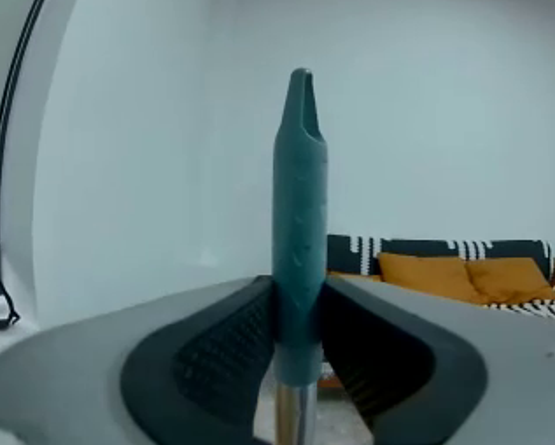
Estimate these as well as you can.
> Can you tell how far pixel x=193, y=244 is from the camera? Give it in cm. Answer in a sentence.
From where the picture was taken, pixel x=193, y=244 is about 171.5 centimeters away.
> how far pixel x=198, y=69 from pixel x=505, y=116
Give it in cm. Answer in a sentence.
A straight line from pixel x=198, y=69 to pixel x=505, y=116 would be 204.5 centimeters long.
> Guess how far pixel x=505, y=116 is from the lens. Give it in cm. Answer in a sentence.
The distance between the lens and pixel x=505, y=116 is 130.0 centimeters.
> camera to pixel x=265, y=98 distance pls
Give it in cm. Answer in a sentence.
Pixel x=265, y=98 is at a depth of 151.3 centimeters.
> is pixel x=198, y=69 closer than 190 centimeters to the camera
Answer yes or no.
Yes.
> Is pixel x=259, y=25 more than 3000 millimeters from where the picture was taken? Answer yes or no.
No.
